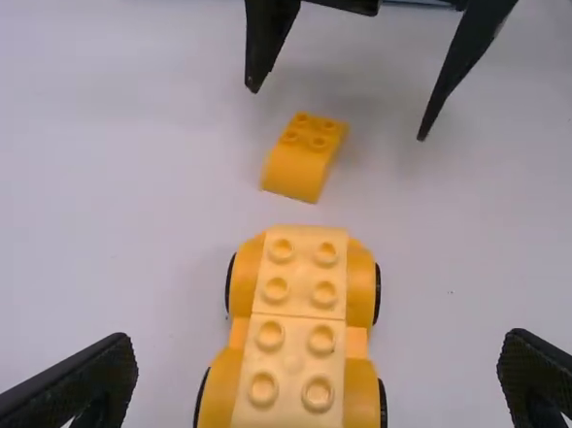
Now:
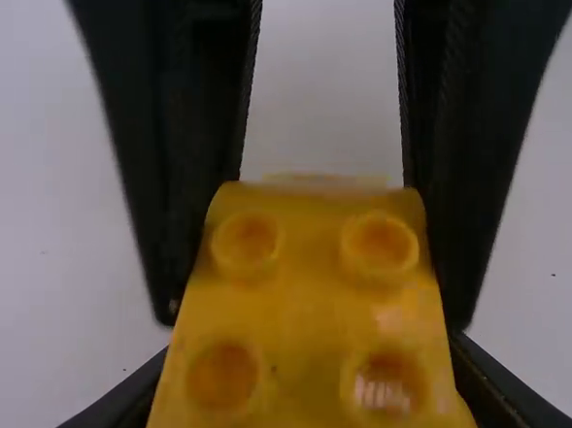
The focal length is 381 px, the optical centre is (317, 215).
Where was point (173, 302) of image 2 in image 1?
moved
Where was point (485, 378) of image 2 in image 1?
on the gripper
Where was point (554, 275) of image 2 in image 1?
[452, 290]
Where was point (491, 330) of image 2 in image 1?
[402, 324]
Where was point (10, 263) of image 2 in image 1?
[86, 262]
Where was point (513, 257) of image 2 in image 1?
[427, 277]
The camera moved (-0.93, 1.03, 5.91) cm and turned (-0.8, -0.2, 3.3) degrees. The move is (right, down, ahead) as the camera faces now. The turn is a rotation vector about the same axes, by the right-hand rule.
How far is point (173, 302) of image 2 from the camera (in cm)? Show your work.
In image 1: it moved, so can't triangulate
Estimated depth ≈ 6.2 cm
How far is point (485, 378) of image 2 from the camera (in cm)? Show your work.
In image 1: it moves with the camera, so can't triangulate
Estimated depth ≈ 6.6 cm
